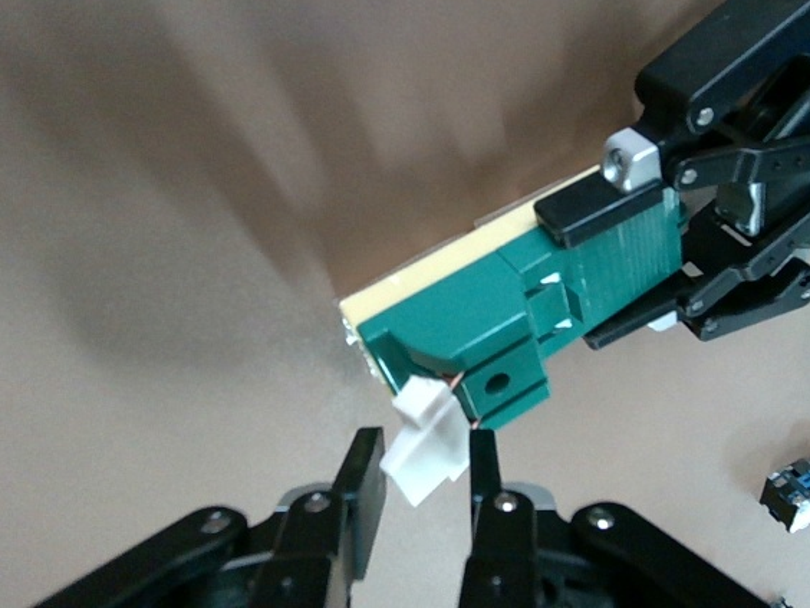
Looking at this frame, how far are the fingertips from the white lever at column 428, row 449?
1.8 centimeters
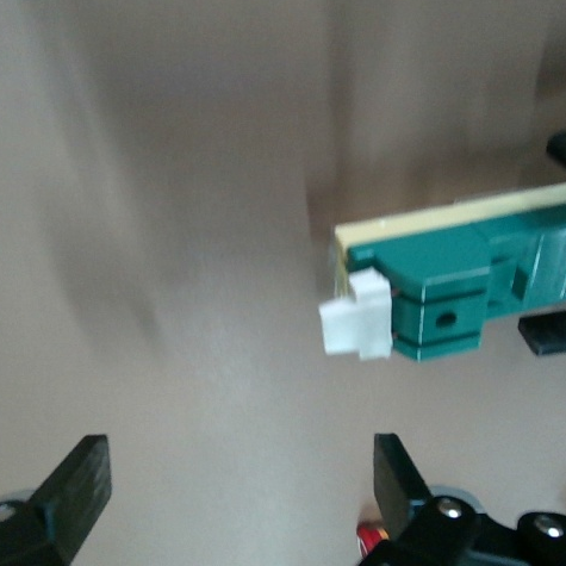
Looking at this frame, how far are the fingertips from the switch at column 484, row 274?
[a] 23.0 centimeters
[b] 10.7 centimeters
b
